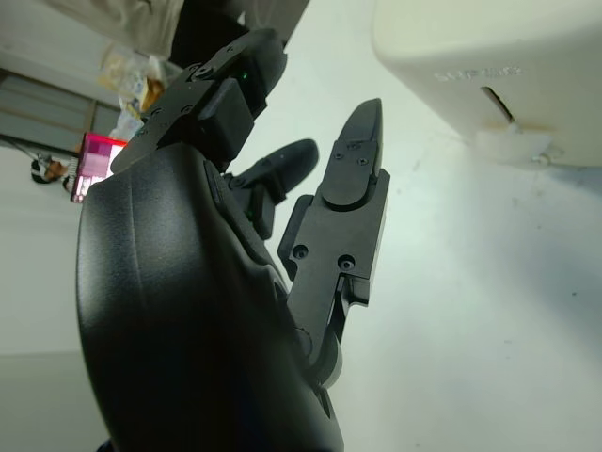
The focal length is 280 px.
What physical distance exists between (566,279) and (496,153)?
0.343 ft

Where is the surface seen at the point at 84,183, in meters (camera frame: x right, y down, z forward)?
(-0.950, -0.162, 1.261)

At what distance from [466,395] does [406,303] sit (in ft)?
0.262

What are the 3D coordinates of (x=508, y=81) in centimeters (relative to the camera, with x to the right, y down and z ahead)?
(9.2, -5.9, 11.8)

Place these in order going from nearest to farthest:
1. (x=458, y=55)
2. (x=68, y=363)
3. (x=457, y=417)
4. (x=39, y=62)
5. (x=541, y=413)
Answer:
(x=458, y=55)
(x=541, y=413)
(x=457, y=417)
(x=68, y=363)
(x=39, y=62)

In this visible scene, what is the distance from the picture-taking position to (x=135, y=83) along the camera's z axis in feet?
3.990

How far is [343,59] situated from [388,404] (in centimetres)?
39.9

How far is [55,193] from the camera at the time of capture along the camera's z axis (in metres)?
2.189

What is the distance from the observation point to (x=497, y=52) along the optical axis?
105 mm

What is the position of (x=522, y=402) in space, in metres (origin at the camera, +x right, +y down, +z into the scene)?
(0.163, 0.130, 0.193)

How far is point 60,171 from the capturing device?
221.1cm

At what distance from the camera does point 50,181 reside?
220.3 cm

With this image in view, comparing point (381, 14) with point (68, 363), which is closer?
point (381, 14)

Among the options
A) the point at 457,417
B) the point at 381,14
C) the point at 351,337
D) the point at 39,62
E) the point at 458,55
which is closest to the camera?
the point at 458,55

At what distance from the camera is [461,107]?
0.156m

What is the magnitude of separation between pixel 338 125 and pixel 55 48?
11.054 ft

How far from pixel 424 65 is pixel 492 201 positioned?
153 millimetres

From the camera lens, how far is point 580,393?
0.172 meters

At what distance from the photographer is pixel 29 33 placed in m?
2.343

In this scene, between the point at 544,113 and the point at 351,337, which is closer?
the point at 544,113

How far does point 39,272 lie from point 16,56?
2.101 m

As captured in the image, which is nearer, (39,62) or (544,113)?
(544,113)

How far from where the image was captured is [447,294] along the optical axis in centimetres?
24.0
